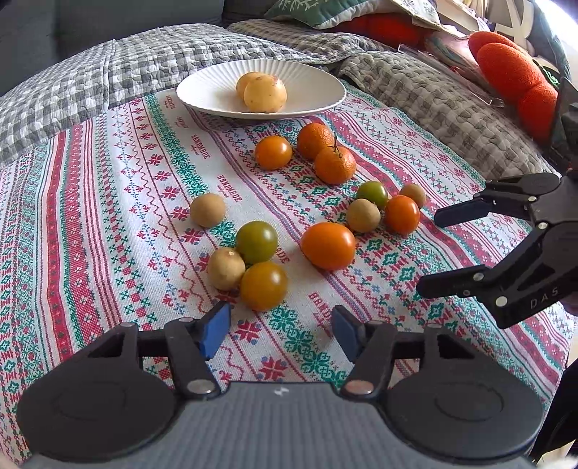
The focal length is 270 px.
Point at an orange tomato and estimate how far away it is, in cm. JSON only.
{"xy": [328, 245], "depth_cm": 17.6}
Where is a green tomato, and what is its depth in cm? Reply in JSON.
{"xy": [255, 241], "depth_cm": 17.4}
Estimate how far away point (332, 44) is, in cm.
41.8
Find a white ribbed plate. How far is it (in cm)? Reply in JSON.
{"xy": [314, 92], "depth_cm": 32.1}
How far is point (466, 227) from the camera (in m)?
0.225
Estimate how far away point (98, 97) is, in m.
0.286
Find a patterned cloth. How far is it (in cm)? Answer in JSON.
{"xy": [101, 243], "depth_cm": 18.1}
